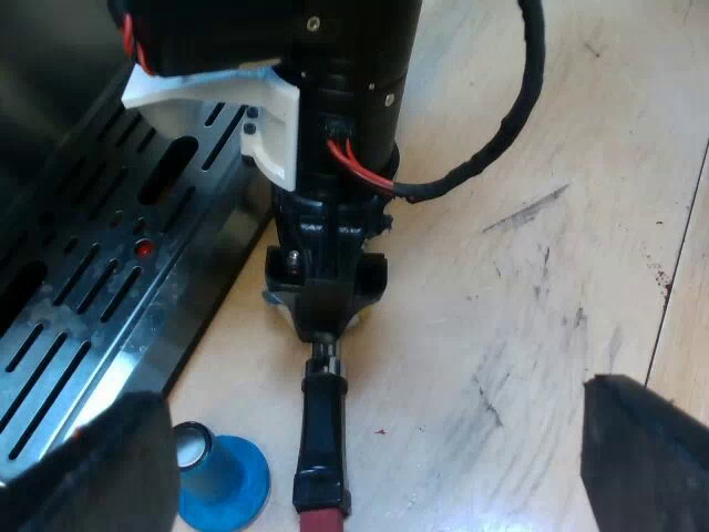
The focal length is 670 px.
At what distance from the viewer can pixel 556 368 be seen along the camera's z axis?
37.6 cm

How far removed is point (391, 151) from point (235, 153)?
0.148m

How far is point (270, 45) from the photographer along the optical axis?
230 millimetres

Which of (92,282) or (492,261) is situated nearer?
(92,282)

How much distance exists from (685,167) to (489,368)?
19.4 cm

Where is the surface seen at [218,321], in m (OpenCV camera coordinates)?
(-0.088, 0.024, 0.411)

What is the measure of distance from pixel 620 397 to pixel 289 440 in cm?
28.4

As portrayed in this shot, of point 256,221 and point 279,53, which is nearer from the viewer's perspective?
point 279,53

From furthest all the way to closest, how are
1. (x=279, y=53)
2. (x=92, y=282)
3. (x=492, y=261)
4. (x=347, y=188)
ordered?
(x=492, y=261), (x=92, y=282), (x=347, y=188), (x=279, y=53)

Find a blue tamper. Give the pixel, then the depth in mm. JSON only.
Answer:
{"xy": [222, 482], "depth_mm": 323}

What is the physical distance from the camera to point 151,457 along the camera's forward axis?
10.5 centimetres

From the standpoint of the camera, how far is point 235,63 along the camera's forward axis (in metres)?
0.229

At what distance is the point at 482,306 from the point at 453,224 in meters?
0.062

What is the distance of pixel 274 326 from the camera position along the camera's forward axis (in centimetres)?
40.7

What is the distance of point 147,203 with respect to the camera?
1.312 feet

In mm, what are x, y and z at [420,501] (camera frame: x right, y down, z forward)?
(29, 112, 346)

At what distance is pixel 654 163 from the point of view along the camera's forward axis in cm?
44.3

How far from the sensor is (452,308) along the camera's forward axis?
1.317 ft
